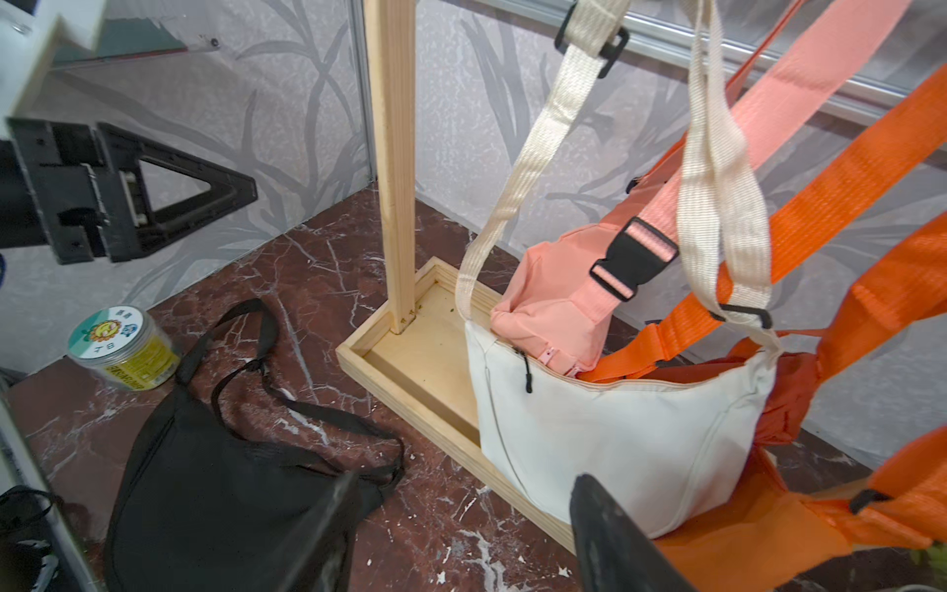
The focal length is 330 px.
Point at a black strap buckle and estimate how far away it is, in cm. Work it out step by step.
Location: (629, 262)
Edges: (607, 291), (659, 230)
Size in pixels = √((659 − 607)² + (291 − 230)²) = 80 px
True size ≈ 6.2 cm
Distance = focal length × true size / size in pixels = 330 × 6.2 / 80 = 25.6 cm
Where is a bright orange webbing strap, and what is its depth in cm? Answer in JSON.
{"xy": [797, 235], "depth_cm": 21.2}
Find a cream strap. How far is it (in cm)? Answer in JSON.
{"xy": [573, 79], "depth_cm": 21.9}
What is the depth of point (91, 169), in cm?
17.5
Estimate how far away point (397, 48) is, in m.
0.285
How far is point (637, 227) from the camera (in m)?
0.256
